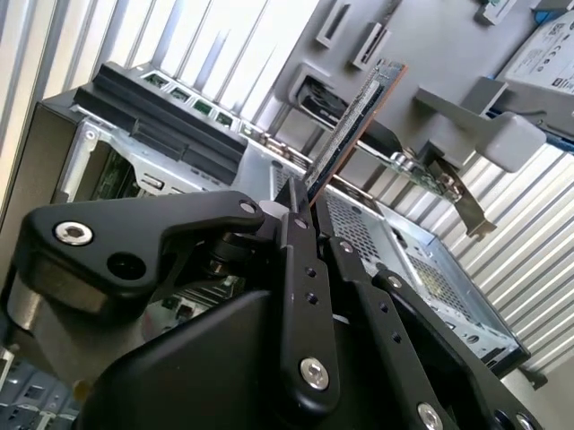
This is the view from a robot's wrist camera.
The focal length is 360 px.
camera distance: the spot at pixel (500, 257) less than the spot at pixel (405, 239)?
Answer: No.
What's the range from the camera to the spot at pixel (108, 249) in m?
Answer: 0.067 m.
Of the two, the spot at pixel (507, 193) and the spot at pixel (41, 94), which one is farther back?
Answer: The spot at pixel (507, 193).
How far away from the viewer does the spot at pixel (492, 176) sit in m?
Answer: 0.377 m.
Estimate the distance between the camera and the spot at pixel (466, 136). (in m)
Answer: 0.347 m.
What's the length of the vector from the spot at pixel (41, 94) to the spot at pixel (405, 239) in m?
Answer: 0.373 m.
